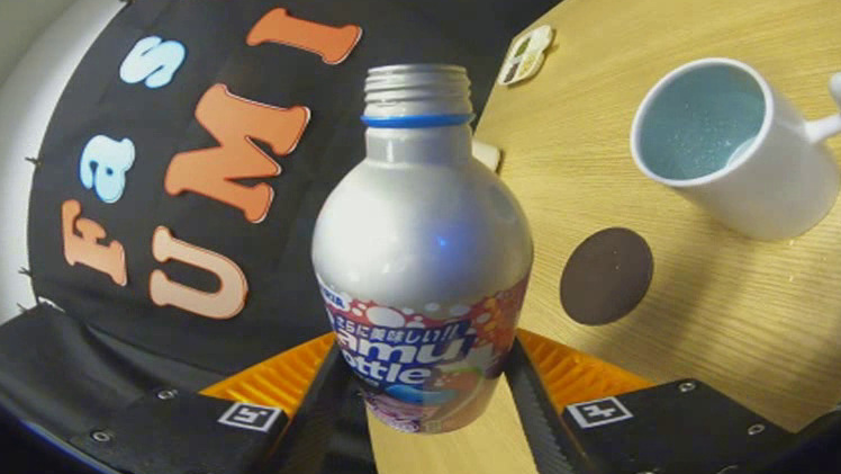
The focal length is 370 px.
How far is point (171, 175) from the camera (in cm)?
65.0
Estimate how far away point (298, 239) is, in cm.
71.1
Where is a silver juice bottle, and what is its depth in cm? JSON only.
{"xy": [422, 251], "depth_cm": 8.5}
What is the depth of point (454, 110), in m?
0.088
